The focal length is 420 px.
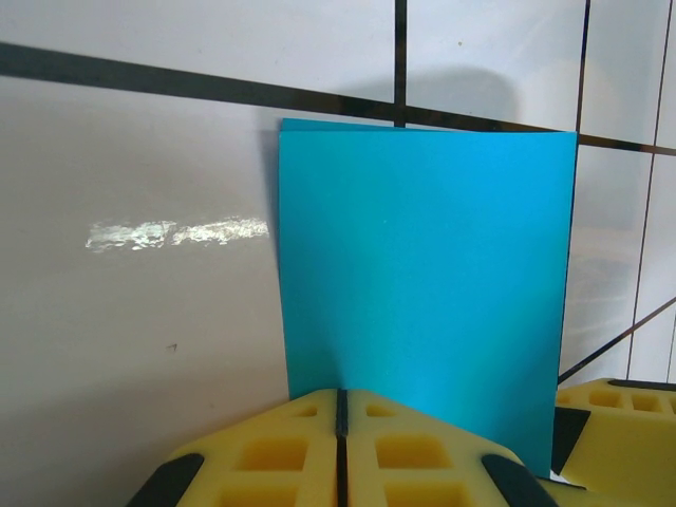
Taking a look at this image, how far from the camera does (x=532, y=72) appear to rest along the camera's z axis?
132 mm

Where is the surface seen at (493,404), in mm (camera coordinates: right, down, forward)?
(46, 43, 122)

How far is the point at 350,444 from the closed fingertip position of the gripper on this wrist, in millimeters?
27

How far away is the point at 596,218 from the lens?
18.2 cm

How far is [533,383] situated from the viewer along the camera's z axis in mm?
127

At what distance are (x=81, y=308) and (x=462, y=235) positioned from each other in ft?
0.269

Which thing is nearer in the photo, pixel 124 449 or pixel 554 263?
pixel 124 449

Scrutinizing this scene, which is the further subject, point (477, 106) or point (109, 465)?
point (477, 106)

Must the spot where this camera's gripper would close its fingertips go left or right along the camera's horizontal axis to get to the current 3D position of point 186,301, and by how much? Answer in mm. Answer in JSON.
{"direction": "left", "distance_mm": 27}

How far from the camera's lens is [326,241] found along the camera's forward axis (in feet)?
0.280

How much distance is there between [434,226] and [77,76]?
7.5cm

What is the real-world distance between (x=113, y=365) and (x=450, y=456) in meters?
0.054

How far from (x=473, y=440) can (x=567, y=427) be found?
0.101 meters

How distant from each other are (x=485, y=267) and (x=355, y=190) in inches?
1.80

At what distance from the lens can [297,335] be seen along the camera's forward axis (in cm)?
8.6

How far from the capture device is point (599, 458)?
141 millimetres

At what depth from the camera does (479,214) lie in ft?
0.347

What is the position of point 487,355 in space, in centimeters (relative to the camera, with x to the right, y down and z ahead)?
(4.2, 2.8, 11.6)

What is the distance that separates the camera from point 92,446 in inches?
2.52

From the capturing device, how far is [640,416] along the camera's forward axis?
0.435 feet

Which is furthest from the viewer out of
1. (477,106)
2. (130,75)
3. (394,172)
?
(477,106)

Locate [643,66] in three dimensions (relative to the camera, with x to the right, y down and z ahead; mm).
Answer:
(145, -89, 195)

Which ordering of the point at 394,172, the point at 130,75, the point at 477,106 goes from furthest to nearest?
the point at 477,106
the point at 394,172
the point at 130,75

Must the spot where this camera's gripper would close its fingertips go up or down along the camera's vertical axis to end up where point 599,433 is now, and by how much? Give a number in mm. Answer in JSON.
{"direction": "down", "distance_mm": 26}

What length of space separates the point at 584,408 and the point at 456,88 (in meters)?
0.115

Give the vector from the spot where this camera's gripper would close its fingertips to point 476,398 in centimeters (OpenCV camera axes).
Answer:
(3.8, 0.6, 2.4)

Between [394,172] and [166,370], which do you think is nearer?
[166,370]
